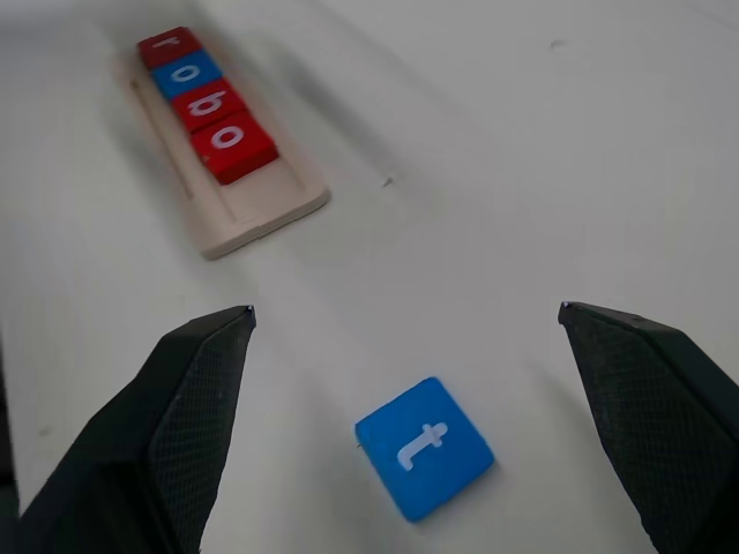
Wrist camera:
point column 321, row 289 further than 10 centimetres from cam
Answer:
yes
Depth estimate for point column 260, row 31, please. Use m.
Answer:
about 0.289 metres
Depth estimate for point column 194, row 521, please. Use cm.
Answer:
about 6.7 centimetres
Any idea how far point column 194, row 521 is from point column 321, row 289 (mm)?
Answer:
about 125 millimetres
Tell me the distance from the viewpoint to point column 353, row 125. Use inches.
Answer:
about 9.5 inches
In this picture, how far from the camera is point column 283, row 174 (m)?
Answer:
about 0.213 metres
